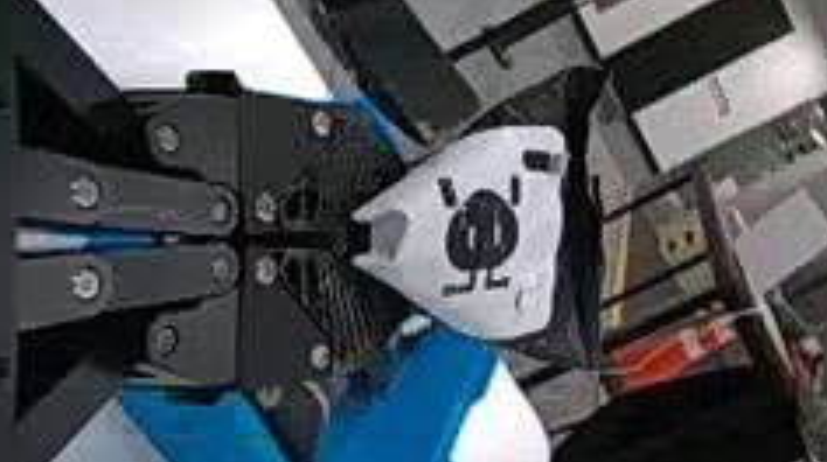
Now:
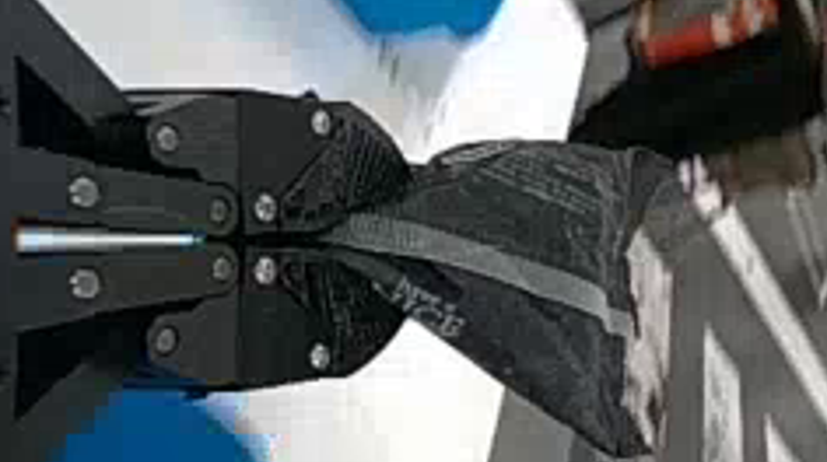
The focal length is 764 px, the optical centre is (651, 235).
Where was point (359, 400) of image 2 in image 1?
out of view
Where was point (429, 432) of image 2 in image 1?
out of view
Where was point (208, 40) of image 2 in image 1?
out of view
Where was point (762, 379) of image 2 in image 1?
out of view
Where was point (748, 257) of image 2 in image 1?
out of view
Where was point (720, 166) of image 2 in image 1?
out of view
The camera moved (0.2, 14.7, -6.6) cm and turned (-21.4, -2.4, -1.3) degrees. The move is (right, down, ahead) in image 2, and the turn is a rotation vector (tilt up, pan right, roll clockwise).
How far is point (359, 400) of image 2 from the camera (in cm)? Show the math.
Match in image 1: out of view, so can't triangulate
Depth ≈ 39.6 cm
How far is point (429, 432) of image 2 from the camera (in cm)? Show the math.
Match in image 1: out of view, so can't triangulate
Depth ≈ 43.6 cm
